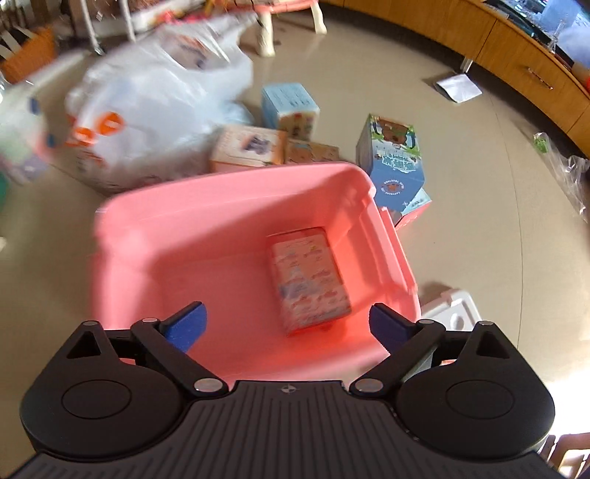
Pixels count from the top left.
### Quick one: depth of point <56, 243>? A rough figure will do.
36 cm

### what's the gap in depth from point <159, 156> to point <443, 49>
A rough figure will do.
53 cm

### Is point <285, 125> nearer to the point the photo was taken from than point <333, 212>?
no

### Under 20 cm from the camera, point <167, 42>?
no

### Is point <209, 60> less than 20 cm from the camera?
no

